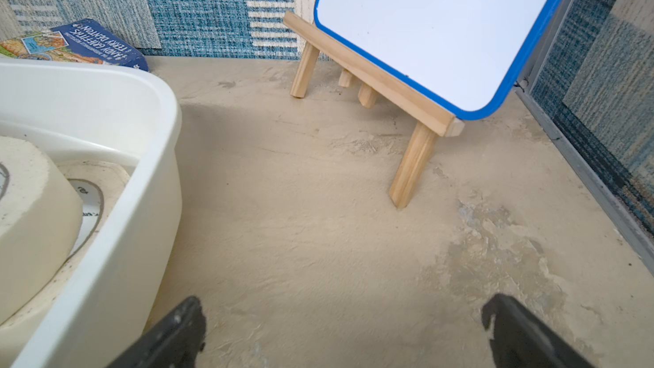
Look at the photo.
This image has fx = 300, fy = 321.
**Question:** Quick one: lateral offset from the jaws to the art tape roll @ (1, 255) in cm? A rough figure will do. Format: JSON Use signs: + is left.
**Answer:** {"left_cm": 16}

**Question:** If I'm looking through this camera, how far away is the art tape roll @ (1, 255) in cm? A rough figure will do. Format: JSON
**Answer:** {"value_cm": 13}

